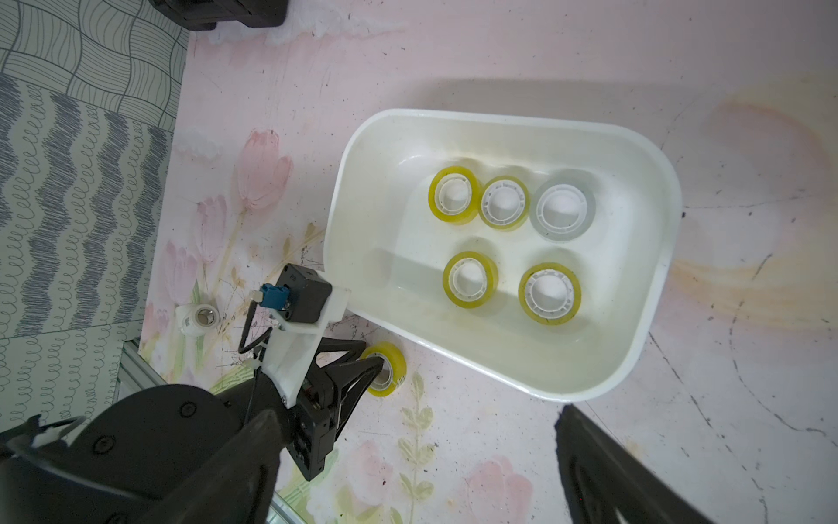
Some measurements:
Q1. Is the gripper currently to the right of the yellow tape roll at (x=469, y=275), so that it must move left?
A1. no

